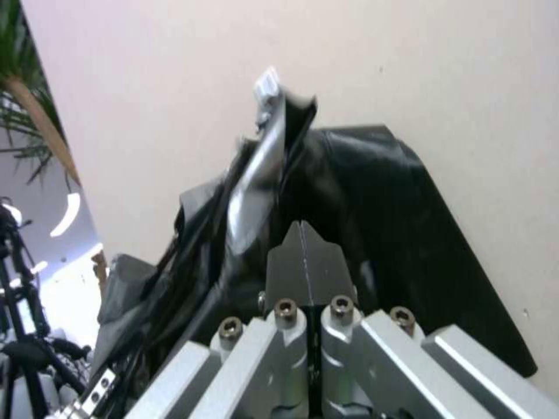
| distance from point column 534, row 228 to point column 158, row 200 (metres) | 0.659 |
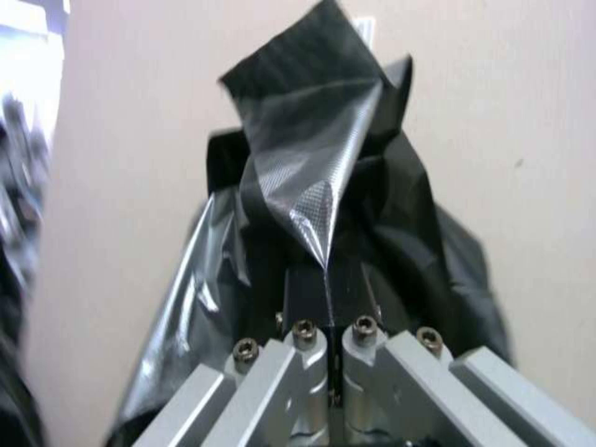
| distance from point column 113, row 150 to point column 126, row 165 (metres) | 0.042 |
